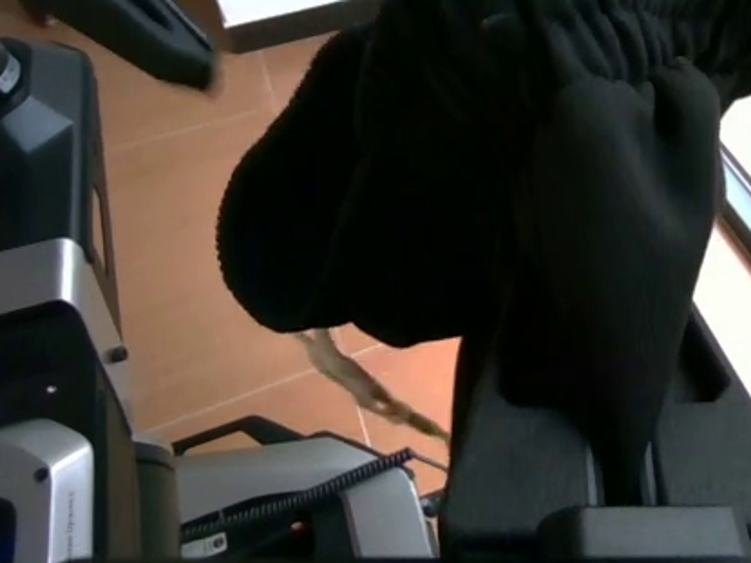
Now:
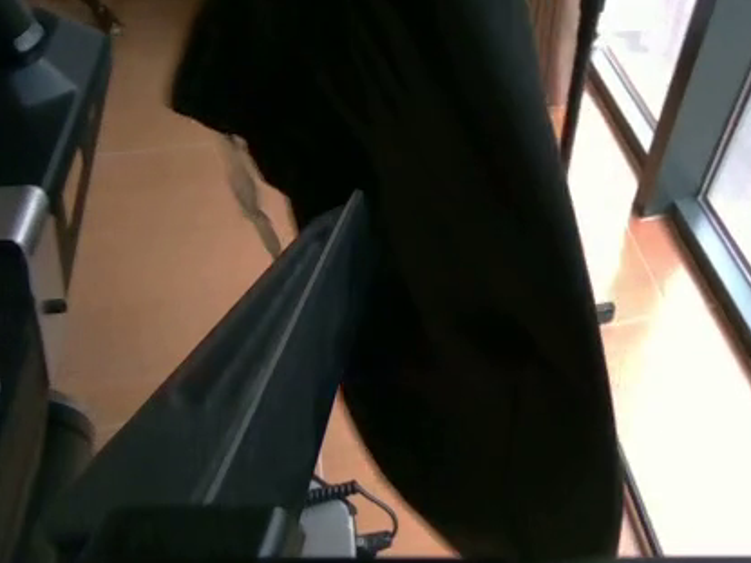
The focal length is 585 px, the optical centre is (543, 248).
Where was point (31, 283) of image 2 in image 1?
[90, 337]
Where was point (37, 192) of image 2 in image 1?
[68, 244]
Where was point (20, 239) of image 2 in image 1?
[68, 297]
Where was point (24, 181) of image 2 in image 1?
[52, 235]
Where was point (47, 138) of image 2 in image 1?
[56, 185]
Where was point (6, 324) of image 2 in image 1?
[81, 380]
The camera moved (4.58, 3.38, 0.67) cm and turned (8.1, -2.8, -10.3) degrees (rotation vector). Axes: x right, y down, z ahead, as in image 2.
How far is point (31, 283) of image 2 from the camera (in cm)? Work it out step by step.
Same point in image 1: (90, 337)
Lens distortion: too large to triangulate
Depth ≈ 35.6 cm
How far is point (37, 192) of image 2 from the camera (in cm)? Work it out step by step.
Same point in image 1: (68, 244)
Lens distortion: too large to triangulate
Depth ≈ 37.2 cm
